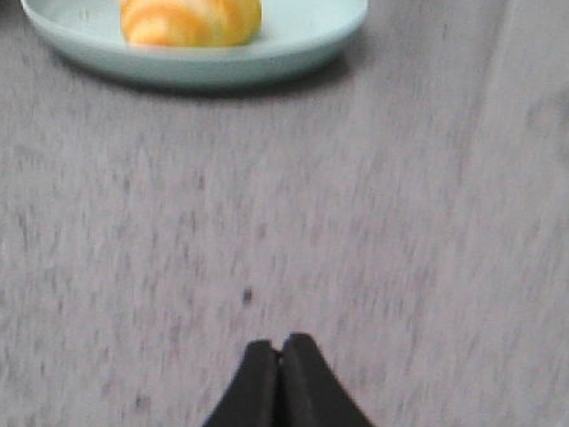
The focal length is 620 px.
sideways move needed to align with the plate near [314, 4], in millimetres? right by 25
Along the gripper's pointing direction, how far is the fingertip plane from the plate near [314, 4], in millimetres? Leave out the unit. 349
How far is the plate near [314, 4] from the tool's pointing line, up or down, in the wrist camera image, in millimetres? up by 55
